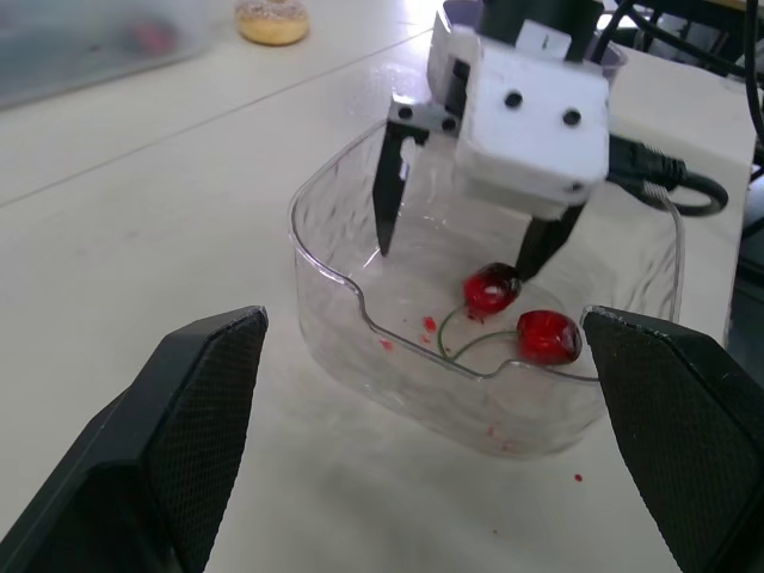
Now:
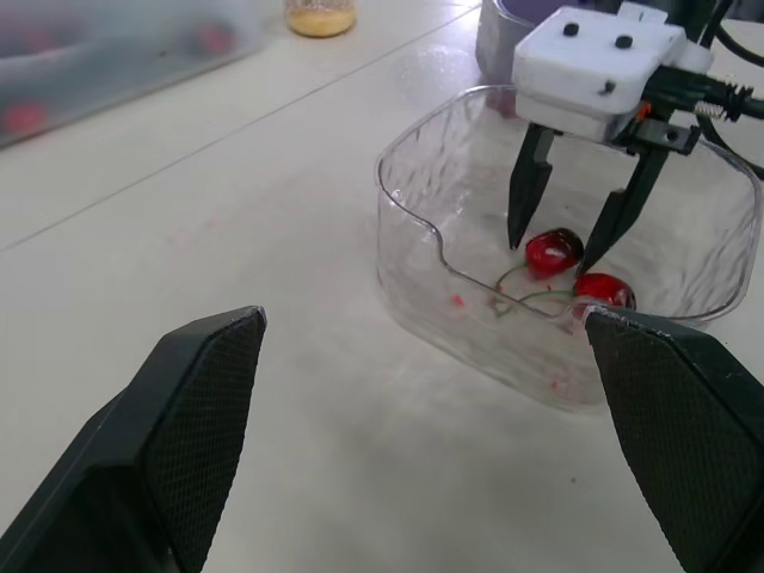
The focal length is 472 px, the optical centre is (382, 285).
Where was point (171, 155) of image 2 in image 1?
[95, 158]
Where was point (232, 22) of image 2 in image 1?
[175, 21]
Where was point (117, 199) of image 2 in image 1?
[26, 203]
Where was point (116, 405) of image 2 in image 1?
on the gripper
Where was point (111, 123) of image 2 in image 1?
[30, 118]
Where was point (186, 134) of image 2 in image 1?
[115, 136]
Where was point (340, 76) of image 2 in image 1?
[288, 87]
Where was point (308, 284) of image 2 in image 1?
hidden
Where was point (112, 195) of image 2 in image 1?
[22, 197]
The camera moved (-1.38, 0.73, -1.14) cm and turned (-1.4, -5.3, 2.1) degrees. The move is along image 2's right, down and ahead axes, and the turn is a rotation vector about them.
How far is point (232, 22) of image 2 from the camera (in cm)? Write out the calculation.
Match in image 1: (175, 21)
Lens distortion: small
Corrected for the turn = (175, 21) rotated by (1.4, 5.3, -2.1) degrees = (213, 22)
Shift in x = 213 - 232 = -19 px
Pixels from centre = 213 - 382 = -169 px
Depth = (focal length * move right - pixels from centre * move ahead) / shift = (472 * (-1.38) - (-169) * (-1.14)) / (-19) = (-651.36 - 192.66) / (-19) = -844.02 / (-19) = 44.4 cm
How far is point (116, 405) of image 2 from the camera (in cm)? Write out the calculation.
Match in image 1: it moves with the camera, so can't triangulate
Depth: about 6.2 cm
